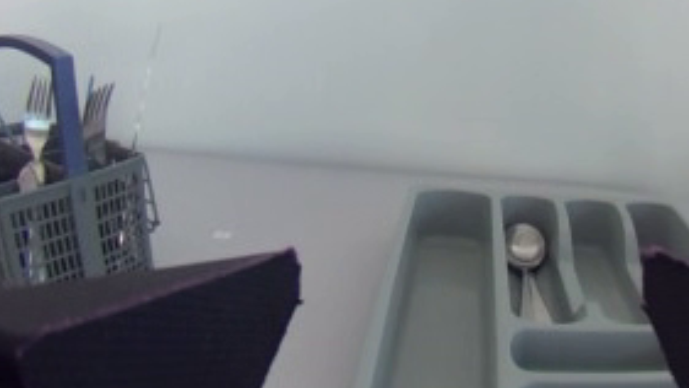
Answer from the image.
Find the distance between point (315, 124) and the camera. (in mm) 830 mm
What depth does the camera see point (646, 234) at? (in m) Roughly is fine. 0.52 m
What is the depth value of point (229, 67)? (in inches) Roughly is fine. 33 in
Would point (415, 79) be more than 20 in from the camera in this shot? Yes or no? yes
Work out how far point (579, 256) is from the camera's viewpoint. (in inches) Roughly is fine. 21 in
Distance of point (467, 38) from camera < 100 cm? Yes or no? yes
